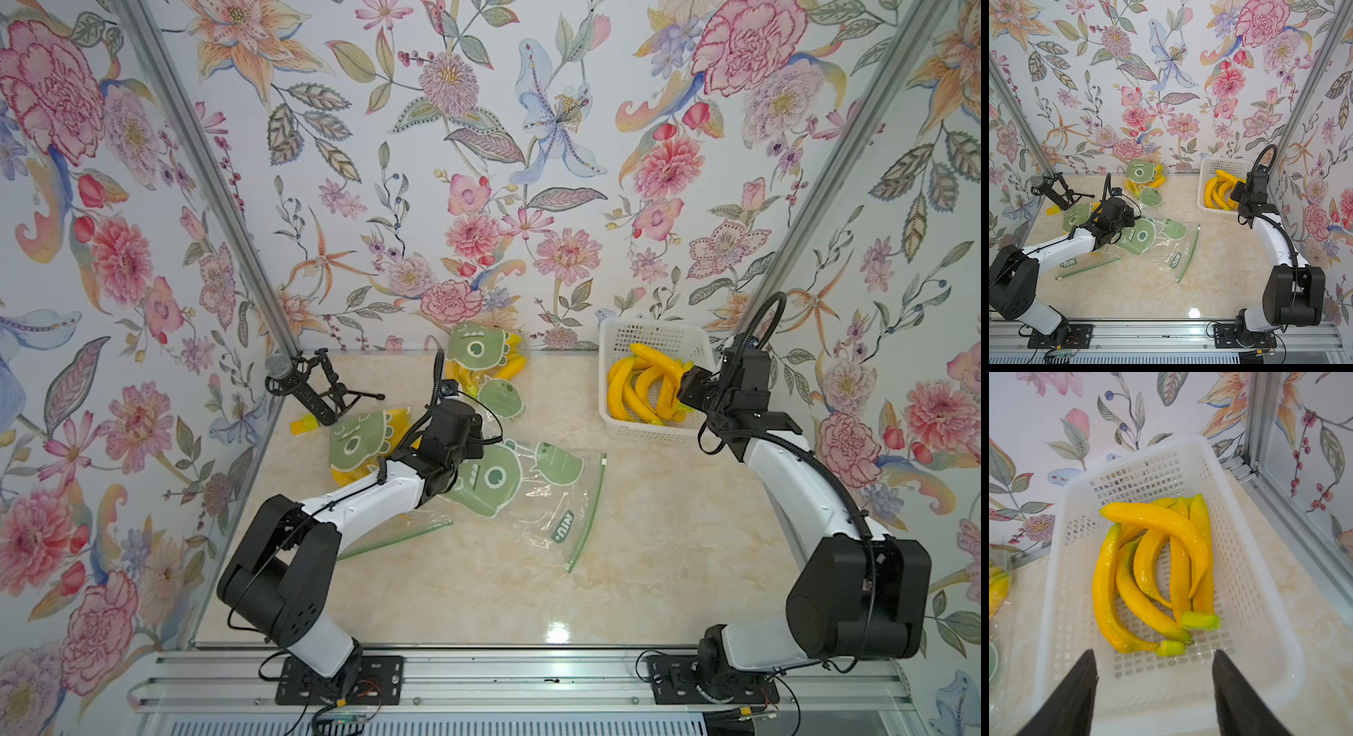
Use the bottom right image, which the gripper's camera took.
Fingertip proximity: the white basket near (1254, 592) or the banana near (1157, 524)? The white basket.
